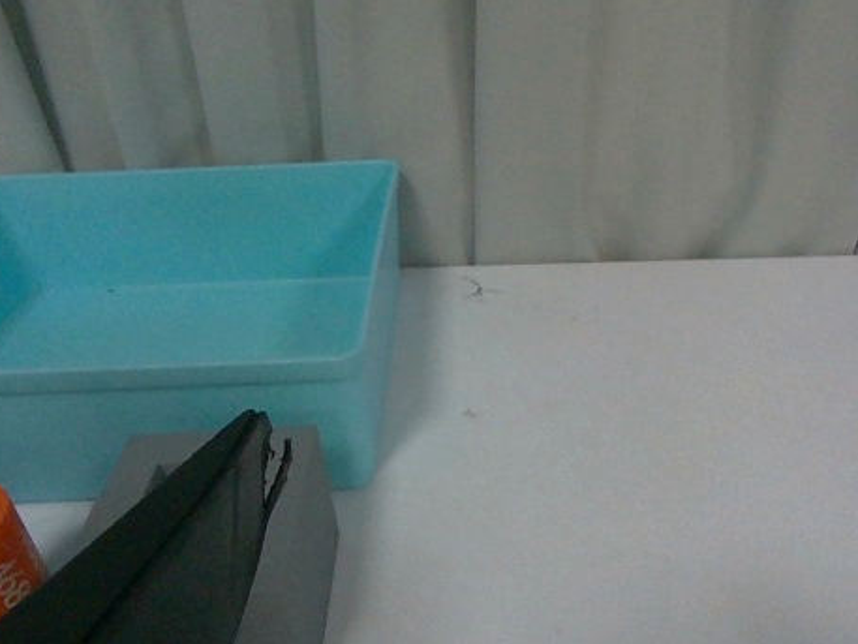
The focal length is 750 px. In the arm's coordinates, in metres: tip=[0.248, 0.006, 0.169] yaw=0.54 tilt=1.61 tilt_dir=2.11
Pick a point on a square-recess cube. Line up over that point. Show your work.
Square-recess cube: pixel (286, 543)
Going straight down, the gripper lands: below the image
Error right in the image ≈ -0.094 m
Error up in the image ≈ 0.133 m
Image right, in the arm's axes = (cos(yaw), sin(yaw)) = (cos(0.54), sin(0.54)) = (0.858, 0.514)
Image up, in the arm's axes = (-sin(yaw), cos(yaw)) = (-0.514, 0.858)
Move = error right × image right + error up × image up = -0.094 × (0.858, 0.514) + 0.133 × (-0.514, 0.858) = (-0.149, 0.066) m
Goal = tip + move = (0.248, 0.006) + (-0.149, 0.066) = (0.099, 0.072) m
Length of the move = √((-0.149)² + 0.066²) = 0.163 m
Lined up before moving (within 0.02 m)? 0.163 ≥ 0.02, so no
